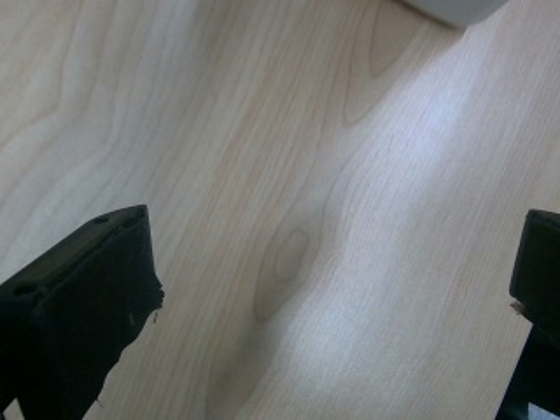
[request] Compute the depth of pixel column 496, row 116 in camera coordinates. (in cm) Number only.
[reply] 19
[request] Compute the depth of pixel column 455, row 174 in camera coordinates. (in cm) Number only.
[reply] 18
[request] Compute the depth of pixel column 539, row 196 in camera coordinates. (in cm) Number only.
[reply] 19
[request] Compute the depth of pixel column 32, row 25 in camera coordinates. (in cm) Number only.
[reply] 17
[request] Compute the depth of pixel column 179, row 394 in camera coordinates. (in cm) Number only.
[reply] 17
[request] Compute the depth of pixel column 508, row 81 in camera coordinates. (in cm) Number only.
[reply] 19
